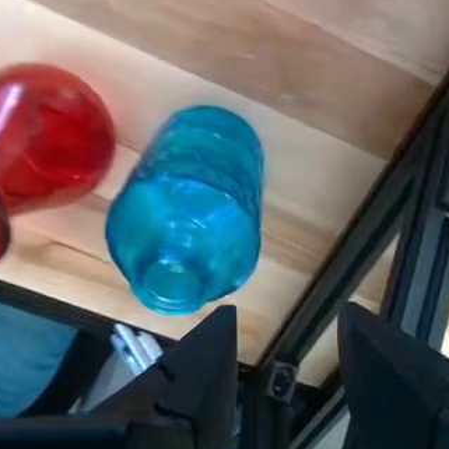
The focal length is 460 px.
Exercise: find the lateral displacement from the fingertips to the red vase @ (20, 148).
Options: 10.7 centimetres left | 10.7 centimetres right
Answer: 10.7 centimetres left
find the forward offset of the red vase @ (20, 148) from the fingertips along the approach axis
Options: 6.5 centimetres | 9.9 centimetres
Answer: 9.9 centimetres
